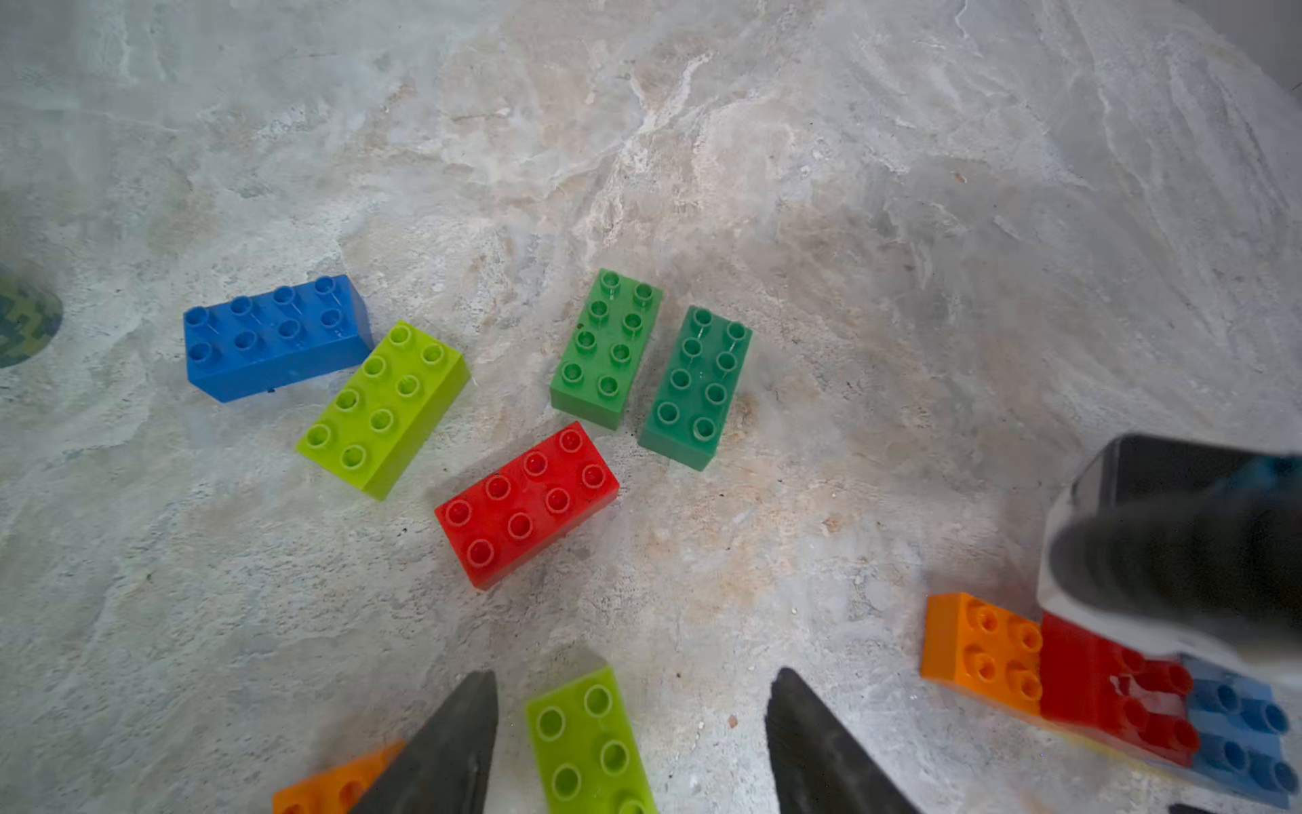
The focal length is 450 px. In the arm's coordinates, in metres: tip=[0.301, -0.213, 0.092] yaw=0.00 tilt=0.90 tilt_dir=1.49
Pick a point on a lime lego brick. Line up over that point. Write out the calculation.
Lime lego brick: at (589, 747)
Spot straight below the gripper: (614, 669)
Offset right in the image ≈ -0.007 m
Offset up in the image ≈ -0.021 m
Image right, in the arm's axes = (cos(yaw), sin(yaw)) = (cos(0.00), sin(0.00)) = (1.000, 0.000)
Image up, in the arm's axes = (-sin(yaw), cos(yaw)) = (0.000, 1.000)
Move = offset right · image right + offset up · image up = -0.007 · (1.000, 0.000) + (-0.021) · (0.000, 1.000) = (-0.007, -0.021) m
New position = tip + move = (0.301, -0.213) + (-0.007, -0.021) = (0.294, -0.234) m
Distance to move = √((-0.007)² + (-0.021)²) = 0.022 m
Already lined up (within 0.02 m)? 0.022 ≥ 0.02, so no
